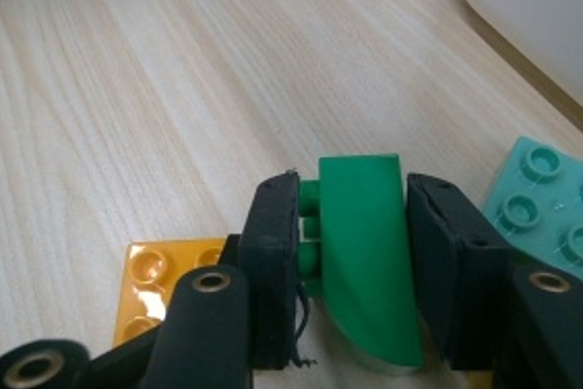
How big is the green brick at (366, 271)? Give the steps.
Real size ≈ 4.6 cm
Edges: (353, 156), (377, 362)
Apparent size = √((377 - 353)² + (362 - 156)²) = 207 px
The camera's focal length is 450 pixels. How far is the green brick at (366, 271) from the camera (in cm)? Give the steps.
Distance = focal length × real size / apparent size = 450 × 4.6 / 207 = 10.0 cm
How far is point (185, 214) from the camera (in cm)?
13.7
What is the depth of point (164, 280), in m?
0.108
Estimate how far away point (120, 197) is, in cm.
14.1
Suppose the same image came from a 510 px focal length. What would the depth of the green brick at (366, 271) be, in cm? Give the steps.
Distance = focal length × real size / apparent size = 510 × 4.6 / 207 = 11.3 cm
